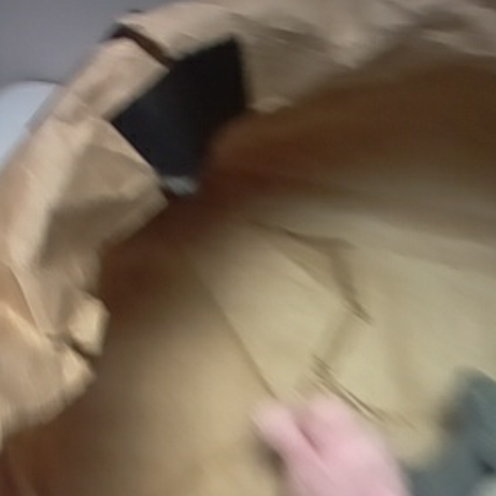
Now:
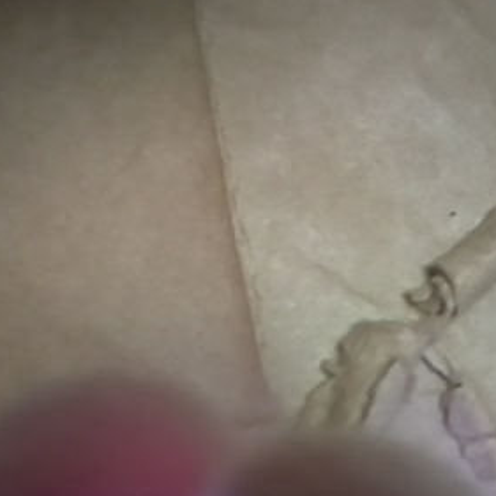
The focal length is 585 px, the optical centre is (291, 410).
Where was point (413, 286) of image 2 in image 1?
[298, 370]
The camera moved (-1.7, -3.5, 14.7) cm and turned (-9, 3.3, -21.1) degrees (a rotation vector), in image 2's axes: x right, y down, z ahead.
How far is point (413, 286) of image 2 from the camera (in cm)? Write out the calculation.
Match in image 1: (298, 370)
Lens distortion: small
Without the rotation = (298, 370) rotated by (9, -3.3, 21.1) degrees = (296, 277)
Shift in x = 296 − 413 = -117 px
Pixels from centre = 296 − 291 = 5 px
Depth = (focal length × move right − pixels from centre × move ahead) ÷ shift = (585 × (-1.7) − 5 × 14.7) ÷ (-117) = (-994.5 − 73.5) ÷ (-117) = -1068 ÷ (-117) = 9.1 cm
